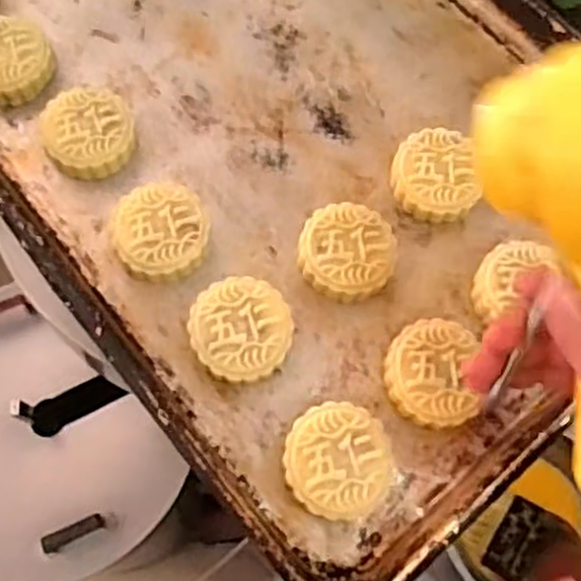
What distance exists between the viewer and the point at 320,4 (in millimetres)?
580

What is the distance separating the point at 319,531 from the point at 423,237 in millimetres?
214

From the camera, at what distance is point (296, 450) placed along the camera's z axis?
0.450m

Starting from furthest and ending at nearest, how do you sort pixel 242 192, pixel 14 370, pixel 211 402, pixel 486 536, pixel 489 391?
pixel 14 370 → pixel 486 536 → pixel 242 192 → pixel 211 402 → pixel 489 391

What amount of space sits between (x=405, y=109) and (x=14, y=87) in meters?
0.298

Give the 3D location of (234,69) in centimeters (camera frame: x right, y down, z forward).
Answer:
(-4.5, -17.7, 56.1)

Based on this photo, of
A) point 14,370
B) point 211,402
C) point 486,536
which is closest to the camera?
point 211,402

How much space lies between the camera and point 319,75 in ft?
1.854

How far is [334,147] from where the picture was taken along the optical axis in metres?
0.547

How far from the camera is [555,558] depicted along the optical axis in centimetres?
63.9

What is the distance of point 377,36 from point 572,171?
0.300 m

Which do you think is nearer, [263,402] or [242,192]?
[263,402]

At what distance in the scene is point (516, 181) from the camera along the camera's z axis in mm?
342

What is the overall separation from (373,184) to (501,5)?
18.5 centimetres

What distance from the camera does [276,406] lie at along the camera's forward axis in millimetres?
483

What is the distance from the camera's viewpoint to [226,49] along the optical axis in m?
0.565

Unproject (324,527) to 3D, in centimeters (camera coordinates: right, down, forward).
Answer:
(2.0, 14.3, 45.9)

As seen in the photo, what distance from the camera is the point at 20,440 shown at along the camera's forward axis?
976 millimetres

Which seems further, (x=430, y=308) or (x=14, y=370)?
(x=14, y=370)

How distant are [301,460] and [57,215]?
0.790 ft

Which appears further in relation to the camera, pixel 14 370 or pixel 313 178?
pixel 14 370

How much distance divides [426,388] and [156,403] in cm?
16.9

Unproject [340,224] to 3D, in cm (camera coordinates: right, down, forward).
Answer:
(3.5, -4.7, 49.9)
